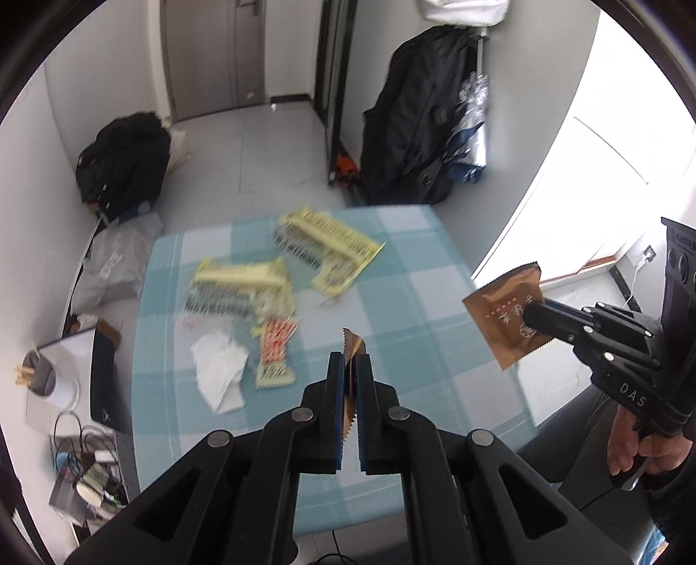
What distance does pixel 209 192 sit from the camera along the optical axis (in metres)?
1.043

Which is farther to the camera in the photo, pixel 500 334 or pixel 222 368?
pixel 222 368

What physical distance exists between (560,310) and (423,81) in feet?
1.397

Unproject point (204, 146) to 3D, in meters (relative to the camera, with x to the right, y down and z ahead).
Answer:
(-0.892, -0.936, 1.307)

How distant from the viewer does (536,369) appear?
72.4cm

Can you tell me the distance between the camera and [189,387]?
0.753 feet

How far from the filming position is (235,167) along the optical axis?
117.3cm

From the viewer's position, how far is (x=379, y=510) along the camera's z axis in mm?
189

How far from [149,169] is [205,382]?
965 millimetres

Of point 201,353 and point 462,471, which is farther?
point 201,353

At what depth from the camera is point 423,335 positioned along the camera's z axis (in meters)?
0.293

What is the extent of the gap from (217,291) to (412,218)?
0.972 ft

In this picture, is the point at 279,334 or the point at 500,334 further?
the point at 279,334

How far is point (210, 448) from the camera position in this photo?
6.0 centimetres

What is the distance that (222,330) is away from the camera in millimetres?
257

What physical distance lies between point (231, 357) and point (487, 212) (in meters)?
0.510

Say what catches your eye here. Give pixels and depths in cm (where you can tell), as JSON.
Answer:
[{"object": "red-and-white wrapper", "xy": [274, 352], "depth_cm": 25.5}, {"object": "brown wrapper", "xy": [353, 348], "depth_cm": 12.7}, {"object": "cup", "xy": [44, 378]}, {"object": "black bag", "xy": [122, 161]}, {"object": "crumpled white tissue", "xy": [220, 370], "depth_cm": 22.9}, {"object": "checked tablecloth", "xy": [413, 304], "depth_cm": 31.3}]

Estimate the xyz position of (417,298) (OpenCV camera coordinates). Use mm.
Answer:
(85, 3, 318)
